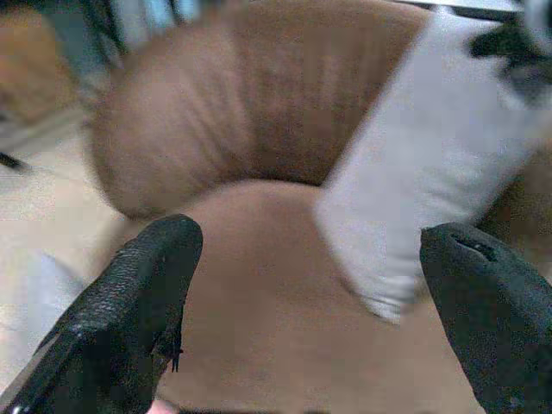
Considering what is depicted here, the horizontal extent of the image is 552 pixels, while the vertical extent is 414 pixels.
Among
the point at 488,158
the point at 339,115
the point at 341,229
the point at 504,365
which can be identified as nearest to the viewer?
the point at 504,365

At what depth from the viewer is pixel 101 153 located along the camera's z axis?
1.999ft

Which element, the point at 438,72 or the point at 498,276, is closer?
the point at 498,276

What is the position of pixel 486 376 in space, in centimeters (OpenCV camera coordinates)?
(4.4, 3.6, 7.4)

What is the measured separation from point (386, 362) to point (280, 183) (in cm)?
41.8

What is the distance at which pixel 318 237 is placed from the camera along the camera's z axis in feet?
2.091

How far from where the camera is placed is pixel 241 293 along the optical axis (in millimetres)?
537

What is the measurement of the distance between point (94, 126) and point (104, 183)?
0.104 meters

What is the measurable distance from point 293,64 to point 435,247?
65.8cm

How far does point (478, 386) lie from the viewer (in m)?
0.076

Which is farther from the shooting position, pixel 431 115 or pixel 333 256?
pixel 333 256

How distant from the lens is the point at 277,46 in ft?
2.229

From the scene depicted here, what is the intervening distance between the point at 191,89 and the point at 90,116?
0.614 ft

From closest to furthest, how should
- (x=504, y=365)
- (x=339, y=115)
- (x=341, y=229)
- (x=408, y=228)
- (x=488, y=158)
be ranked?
(x=504, y=365) < (x=488, y=158) < (x=408, y=228) < (x=341, y=229) < (x=339, y=115)

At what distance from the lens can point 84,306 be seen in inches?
2.37

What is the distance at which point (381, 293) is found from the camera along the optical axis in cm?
54.4

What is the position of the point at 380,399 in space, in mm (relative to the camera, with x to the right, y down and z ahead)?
(136, 257, 466)

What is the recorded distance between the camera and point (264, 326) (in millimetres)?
507

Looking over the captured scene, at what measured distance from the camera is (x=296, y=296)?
540mm

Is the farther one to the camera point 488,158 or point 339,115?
point 339,115

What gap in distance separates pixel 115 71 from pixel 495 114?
59.0 centimetres

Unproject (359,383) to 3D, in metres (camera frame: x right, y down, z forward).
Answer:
(0.109, 0.238, 0.472)

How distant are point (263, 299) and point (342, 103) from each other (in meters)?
0.404
